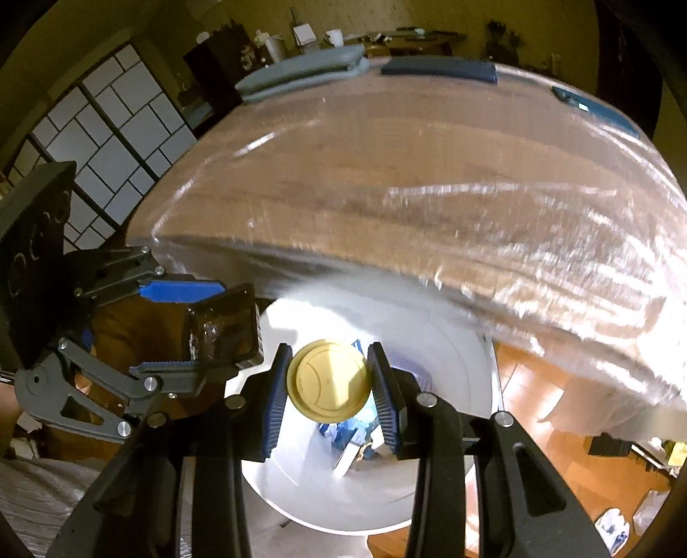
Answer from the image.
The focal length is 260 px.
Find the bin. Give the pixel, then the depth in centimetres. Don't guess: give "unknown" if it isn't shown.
(451, 344), 25 cm
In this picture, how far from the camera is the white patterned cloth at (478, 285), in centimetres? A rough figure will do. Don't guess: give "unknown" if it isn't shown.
unknown
